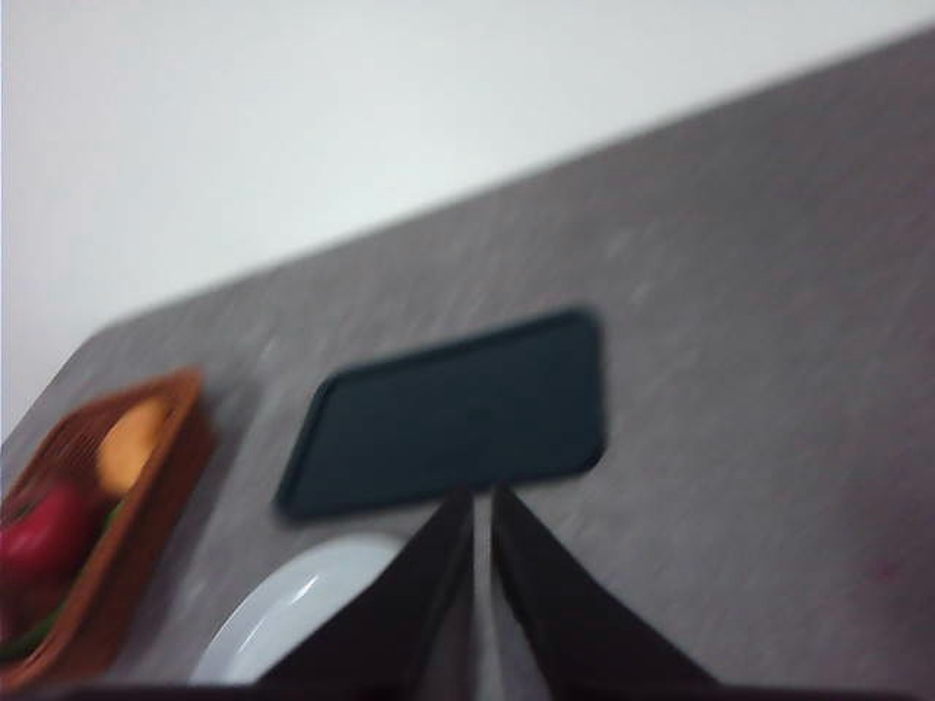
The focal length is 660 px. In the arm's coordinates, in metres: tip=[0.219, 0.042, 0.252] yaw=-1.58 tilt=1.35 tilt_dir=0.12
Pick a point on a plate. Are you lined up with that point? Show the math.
Plate: at (323, 577)
Where the gripper would land if it went straight down: below the picture
Offset right in the picture: about -0.225 m
Offset up in the picture: about 0.184 m
Picture right, in the arm's axes = (cos(yaw), sin(yaw)) = (cos(-1.58), sin(-1.58)) = (-0.009, -1.000)
Picture up, in the arm's axes = (-sin(yaw), cos(yaw)) = (1.000, -0.009)
Move = offset right * picture right + offset up * picture up = -0.225 * (-0.009, -1.000) + 0.184 * (1.000, -0.009) = (0.186, 0.223) m
Target = tip + move = (0.219, 0.042) + (0.186, 0.223) = (0.405, 0.265) m
Length of the move = sqrt(0.186^2 + 0.223^2) = 0.290 m
Lined up (within 0.02 m)? 0.290 >= 0.02, so no
